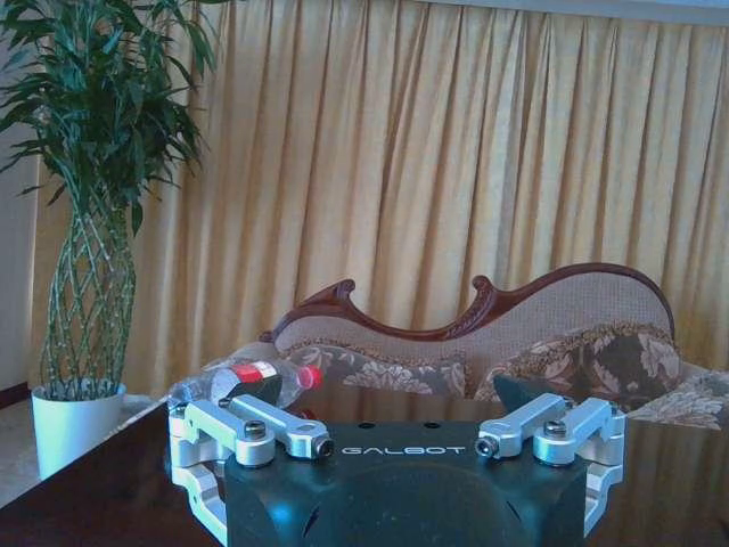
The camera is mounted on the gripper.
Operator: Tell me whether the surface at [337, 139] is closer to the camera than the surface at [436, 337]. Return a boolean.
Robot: False
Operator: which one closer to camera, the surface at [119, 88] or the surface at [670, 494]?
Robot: The surface at [670, 494].
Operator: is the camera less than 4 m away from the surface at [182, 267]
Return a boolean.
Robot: True
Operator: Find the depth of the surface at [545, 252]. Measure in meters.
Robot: 2.37 m.
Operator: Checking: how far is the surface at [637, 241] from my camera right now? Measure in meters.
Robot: 2.37 m.
